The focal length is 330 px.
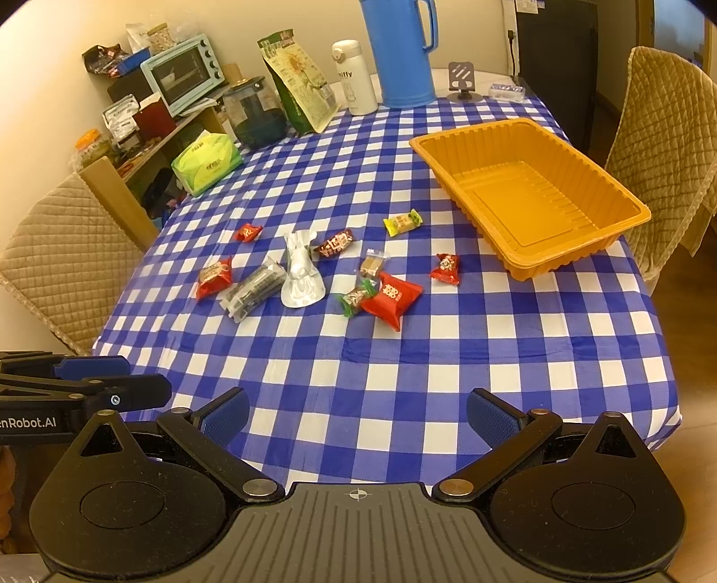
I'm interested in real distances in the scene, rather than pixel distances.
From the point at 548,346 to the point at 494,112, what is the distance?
56.0cm

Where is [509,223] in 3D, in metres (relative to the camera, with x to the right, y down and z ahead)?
(0.192, -0.110, 0.386)

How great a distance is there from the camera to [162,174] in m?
1.21

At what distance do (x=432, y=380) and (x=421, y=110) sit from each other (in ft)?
2.01

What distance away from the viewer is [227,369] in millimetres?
354

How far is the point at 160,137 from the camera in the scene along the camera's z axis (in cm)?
95.7

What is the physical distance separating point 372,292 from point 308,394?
4.93 inches

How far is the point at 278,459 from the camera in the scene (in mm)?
278

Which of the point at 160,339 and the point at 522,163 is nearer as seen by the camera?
the point at 160,339

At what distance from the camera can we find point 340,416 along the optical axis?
29.3 cm

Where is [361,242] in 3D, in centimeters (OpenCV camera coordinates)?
(0.5, -8.6, 42.0)

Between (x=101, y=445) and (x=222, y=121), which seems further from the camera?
(x=222, y=121)

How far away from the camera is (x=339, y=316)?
35.8 cm

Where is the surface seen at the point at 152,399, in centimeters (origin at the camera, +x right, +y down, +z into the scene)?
(-11.4, 4.9, 15.6)

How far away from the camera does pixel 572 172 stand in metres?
0.37

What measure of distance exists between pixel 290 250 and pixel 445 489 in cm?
38.1

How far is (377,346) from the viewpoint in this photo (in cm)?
32.9

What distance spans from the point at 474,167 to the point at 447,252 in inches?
7.34

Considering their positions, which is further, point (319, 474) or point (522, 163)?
point (522, 163)

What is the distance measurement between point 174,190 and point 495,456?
1.51 m

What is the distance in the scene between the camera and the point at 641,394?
0.23 meters

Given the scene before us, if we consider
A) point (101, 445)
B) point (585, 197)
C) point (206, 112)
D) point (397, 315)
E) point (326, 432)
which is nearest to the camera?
point (101, 445)

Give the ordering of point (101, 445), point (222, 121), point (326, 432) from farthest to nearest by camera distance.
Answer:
point (222, 121), point (326, 432), point (101, 445)
